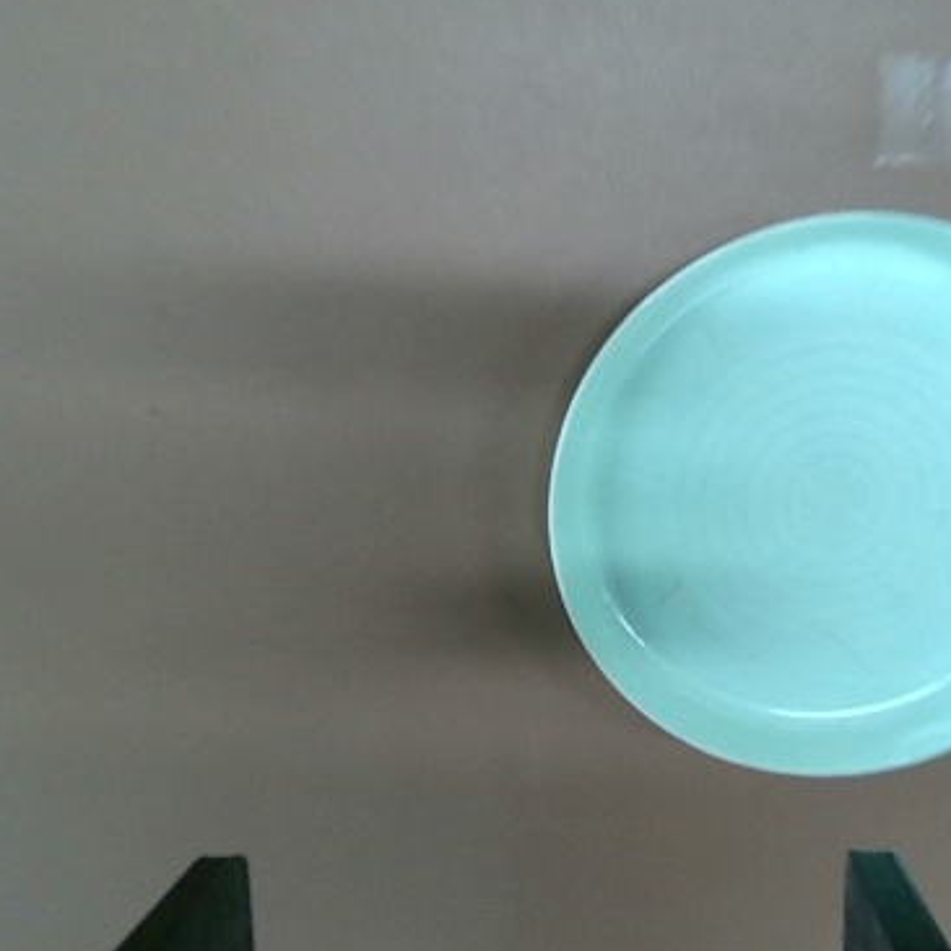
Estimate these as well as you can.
can u tell if the pale mint-green plate located at [848, 463] is left or right of gripper
right
Advance the TCP 30 centimeters along its approach direction: would it remain short of the pale mint-green plate located at [848, 463]?
nope
Vertically, in the tool's frame, how far is it from the tool tip's line to the pale mint-green plate located at [848, 463] (cm)? Leave out the unit. Positive means up.
5.8
